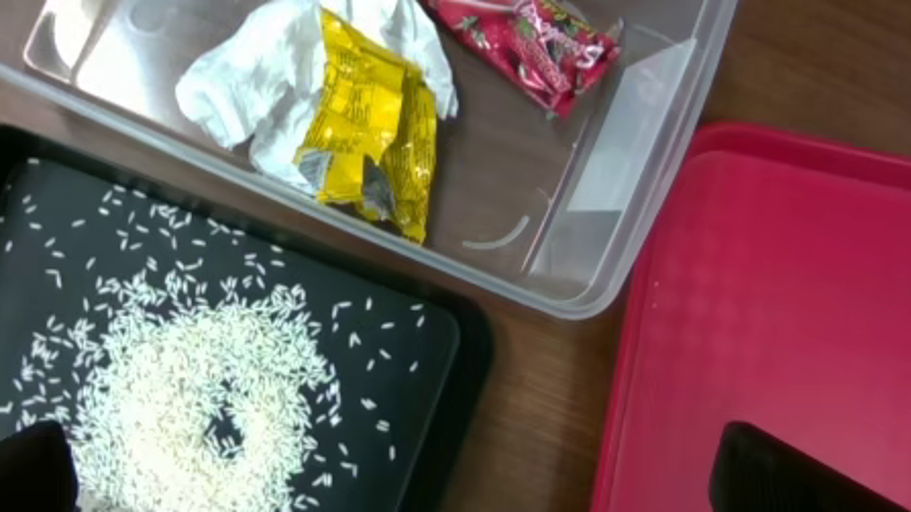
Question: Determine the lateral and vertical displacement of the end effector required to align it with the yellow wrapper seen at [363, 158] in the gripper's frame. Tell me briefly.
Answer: It's 0.016 meters left and 0.039 meters down.

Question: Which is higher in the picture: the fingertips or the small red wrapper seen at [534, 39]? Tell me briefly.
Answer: In the picture, the small red wrapper seen at [534, 39] appears higher than the fingertips.

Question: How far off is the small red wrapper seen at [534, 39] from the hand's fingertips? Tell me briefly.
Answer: The gap is 0.278 meters.

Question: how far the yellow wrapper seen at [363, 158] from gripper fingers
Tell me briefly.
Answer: 0.227 meters in a straight line.

